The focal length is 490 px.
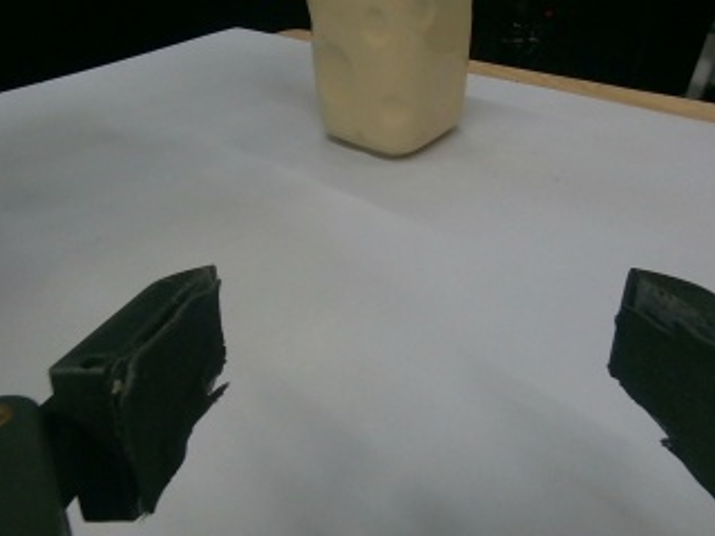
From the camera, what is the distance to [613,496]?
144 mm

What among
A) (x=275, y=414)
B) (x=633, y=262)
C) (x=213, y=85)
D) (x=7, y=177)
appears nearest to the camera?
(x=275, y=414)

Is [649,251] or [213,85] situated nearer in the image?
[649,251]

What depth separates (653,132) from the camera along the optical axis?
331mm

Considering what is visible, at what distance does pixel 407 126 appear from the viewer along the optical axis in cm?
30.1

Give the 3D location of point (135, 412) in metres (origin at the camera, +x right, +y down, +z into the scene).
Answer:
(-0.029, 0.019, 0.065)

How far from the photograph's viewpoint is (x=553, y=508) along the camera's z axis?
14.3 cm

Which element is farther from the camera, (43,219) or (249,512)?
(43,219)

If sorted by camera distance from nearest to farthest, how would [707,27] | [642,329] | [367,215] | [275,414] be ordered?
[642,329], [275,414], [367,215], [707,27]

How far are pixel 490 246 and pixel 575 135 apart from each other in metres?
0.151

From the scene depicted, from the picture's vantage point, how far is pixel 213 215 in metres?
0.282

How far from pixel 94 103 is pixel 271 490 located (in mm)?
418

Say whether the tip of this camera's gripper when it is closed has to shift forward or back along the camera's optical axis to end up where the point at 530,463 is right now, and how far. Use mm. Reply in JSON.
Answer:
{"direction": "forward", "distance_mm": 42}

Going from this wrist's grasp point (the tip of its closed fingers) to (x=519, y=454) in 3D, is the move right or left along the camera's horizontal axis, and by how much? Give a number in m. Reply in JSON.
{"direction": "right", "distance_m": 0.042}

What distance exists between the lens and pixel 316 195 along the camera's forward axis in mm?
293

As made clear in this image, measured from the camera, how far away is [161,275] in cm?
24.2

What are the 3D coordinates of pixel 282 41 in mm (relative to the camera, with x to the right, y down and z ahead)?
(-88, -268, 574)

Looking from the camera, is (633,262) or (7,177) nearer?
(633,262)

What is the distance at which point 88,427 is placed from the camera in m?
0.063

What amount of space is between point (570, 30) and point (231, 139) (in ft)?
5.525

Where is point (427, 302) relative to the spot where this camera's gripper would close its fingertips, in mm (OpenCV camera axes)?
(20, 9, 103)

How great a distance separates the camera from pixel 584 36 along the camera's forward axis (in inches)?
62.75

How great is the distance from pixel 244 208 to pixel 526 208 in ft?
0.527

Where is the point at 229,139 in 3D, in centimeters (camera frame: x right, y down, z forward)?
(-9.5, -9.6, 36.4)

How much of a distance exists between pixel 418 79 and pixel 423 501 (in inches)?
9.11

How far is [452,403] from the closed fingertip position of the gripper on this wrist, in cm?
7.8

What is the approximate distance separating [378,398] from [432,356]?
0.094ft
